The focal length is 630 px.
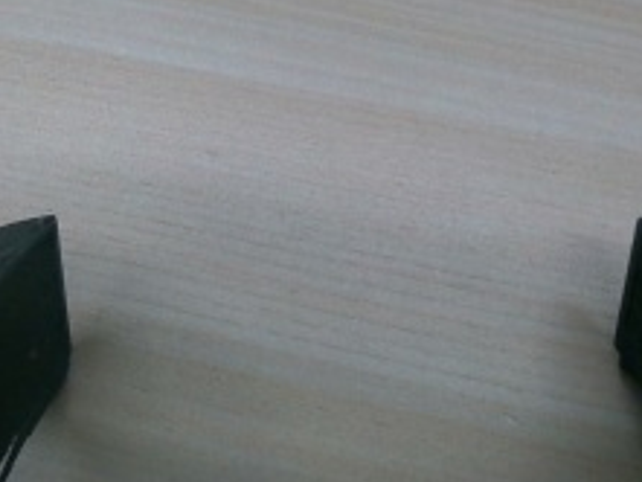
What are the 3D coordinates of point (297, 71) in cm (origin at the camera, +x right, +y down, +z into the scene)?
(-0.5, -3.4, 12.4)

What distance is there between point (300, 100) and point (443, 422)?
6.4 cm

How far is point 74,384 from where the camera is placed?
0.097 m

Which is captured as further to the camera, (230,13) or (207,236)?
(230,13)

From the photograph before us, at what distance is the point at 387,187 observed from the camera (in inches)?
4.49

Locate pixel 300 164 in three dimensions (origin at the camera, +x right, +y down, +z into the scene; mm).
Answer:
(-4, -14, 115)

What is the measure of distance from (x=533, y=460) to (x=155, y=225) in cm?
7.0

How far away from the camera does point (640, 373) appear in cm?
9.6

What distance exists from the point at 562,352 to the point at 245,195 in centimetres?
5.8

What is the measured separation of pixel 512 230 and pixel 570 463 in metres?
0.038

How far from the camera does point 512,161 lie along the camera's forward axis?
0.118 m

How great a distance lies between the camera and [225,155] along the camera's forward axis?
0.379ft

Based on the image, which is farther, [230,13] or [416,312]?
[230,13]

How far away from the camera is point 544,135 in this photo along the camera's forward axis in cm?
12.1

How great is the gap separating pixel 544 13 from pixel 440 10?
0.073 feet

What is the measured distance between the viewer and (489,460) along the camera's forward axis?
0.096m

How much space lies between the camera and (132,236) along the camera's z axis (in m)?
0.108

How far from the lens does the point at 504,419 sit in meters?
0.098

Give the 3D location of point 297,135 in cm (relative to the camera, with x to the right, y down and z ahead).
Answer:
(-0.5, -2.0, 11.8)

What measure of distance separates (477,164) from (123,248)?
65 mm
